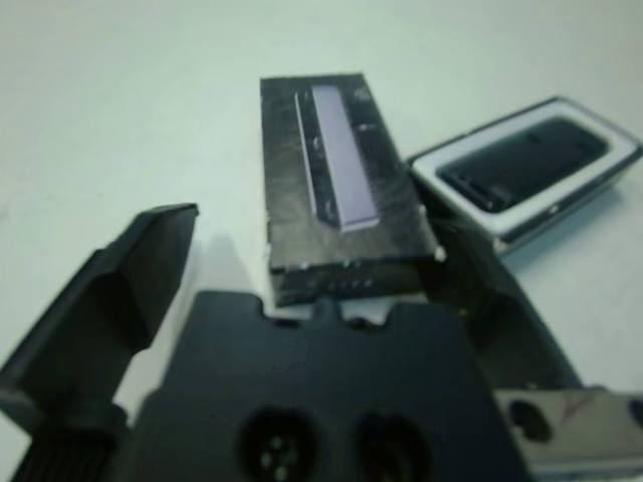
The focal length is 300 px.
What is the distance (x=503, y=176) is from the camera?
0.311 ft

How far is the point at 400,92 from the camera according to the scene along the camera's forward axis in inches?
5.78

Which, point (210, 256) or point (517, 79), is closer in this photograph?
point (210, 256)

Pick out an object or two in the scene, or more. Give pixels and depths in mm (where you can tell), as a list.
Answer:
- box [528,165]: 97 mm
- lid [336,180]

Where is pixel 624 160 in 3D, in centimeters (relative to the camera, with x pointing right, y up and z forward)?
(11.1, 2.8, 9.8)

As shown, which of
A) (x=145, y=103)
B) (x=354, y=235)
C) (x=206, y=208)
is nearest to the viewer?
(x=354, y=235)

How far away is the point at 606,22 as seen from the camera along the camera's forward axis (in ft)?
0.656

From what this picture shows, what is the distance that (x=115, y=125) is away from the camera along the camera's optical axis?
13.3cm

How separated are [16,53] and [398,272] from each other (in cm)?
25.1

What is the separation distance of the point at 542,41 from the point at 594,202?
0.131m

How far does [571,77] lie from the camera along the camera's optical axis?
157mm

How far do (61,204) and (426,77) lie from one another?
6.89 inches

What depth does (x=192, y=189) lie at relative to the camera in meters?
0.113

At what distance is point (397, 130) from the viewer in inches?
5.22

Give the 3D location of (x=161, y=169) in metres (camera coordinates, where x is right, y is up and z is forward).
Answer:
(-0.057, 0.029, 0.119)

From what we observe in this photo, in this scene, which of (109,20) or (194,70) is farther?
(109,20)

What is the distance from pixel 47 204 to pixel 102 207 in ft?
0.071

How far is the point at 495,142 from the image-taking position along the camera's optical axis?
4.08 inches
